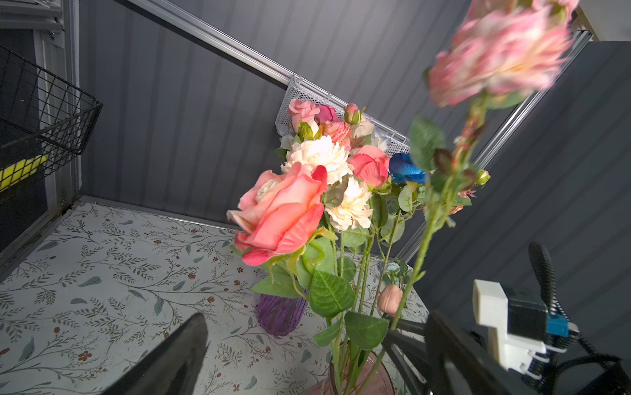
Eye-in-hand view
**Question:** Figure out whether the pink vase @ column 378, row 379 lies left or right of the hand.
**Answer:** right

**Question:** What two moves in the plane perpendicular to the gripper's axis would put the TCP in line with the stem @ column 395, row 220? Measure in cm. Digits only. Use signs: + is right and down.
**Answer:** 12.4, 9.0

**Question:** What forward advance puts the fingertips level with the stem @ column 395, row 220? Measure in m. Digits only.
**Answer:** 0.222

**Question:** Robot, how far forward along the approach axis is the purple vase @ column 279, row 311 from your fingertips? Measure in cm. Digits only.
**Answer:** 26.4

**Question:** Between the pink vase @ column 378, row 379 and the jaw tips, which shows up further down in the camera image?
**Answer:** the pink vase @ column 378, row 379

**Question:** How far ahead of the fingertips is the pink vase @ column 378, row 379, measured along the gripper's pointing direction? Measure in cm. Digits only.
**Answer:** 11.4

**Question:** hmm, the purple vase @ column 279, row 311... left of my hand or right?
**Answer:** left

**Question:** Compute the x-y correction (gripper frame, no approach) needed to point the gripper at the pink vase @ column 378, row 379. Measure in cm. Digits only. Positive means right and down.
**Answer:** 9.3, 27.6

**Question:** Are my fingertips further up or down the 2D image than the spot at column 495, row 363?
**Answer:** up

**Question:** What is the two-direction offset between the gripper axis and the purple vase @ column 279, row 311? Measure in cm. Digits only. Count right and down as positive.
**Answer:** -7.5, 33.2

